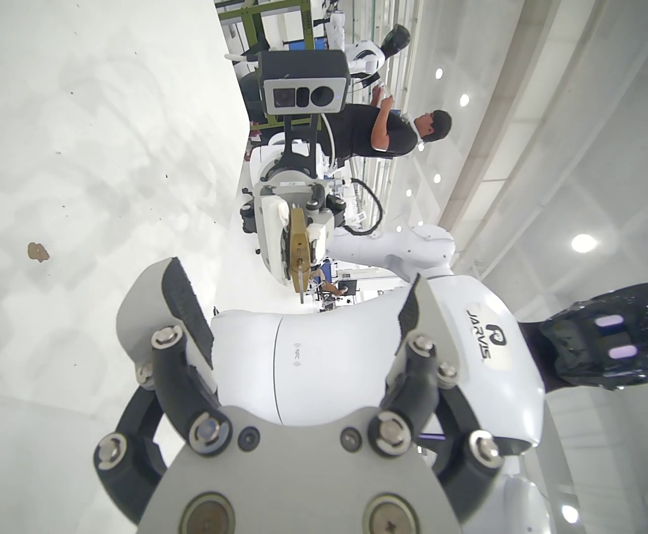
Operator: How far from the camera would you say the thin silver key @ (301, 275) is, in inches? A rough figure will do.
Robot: It's 6in away.
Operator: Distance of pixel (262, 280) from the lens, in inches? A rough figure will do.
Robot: Around 115in.
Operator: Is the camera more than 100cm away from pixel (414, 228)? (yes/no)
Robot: No.
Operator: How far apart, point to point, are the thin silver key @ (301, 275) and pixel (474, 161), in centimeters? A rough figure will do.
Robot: ~539cm
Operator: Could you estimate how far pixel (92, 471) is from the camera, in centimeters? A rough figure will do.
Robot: 16cm or so.
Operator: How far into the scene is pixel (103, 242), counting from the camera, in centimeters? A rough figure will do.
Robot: It's roughly 20cm from the lens.
